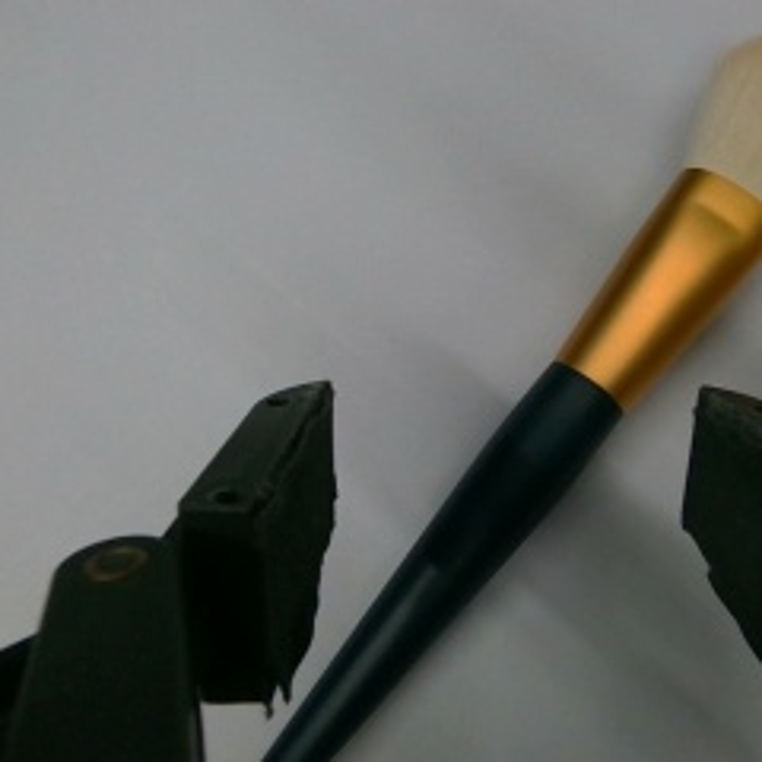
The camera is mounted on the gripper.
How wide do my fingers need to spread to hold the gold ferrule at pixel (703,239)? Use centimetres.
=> 1.9 centimetres
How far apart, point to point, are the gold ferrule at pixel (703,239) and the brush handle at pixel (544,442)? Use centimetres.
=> It's about 4.8 centimetres.
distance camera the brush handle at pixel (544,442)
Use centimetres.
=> The brush handle at pixel (544,442) sits about 12.5 centimetres away.
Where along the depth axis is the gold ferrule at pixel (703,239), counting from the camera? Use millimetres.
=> Around 127 millimetres.
